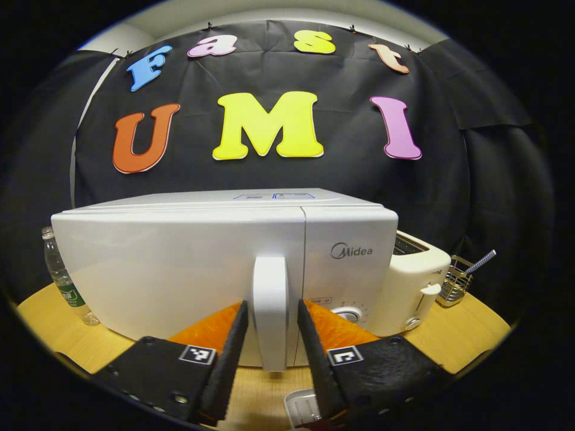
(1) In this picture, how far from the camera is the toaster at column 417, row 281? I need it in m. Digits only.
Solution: 0.176
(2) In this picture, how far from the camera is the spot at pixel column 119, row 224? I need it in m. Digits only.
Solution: 0.110
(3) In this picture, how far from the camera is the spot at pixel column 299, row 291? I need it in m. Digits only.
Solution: 0.130
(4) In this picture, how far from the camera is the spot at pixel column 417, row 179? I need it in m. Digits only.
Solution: 0.545
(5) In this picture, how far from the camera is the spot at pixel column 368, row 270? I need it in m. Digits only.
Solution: 0.132
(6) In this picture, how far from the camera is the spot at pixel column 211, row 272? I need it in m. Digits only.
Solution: 0.122
